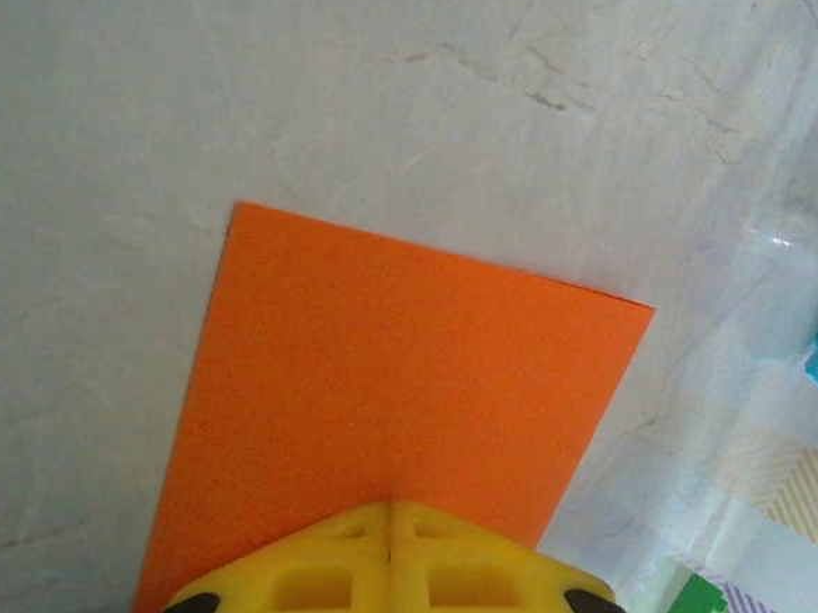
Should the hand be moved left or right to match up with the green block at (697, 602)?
For the green block at (697, 602), it's right.

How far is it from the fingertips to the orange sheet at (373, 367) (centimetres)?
About 3.4 centimetres straight-line.

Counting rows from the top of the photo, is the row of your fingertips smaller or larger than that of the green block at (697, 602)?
The row number is smaller for the fingertips.

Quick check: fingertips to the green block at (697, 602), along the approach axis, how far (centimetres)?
Looks like 17.1 centimetres.

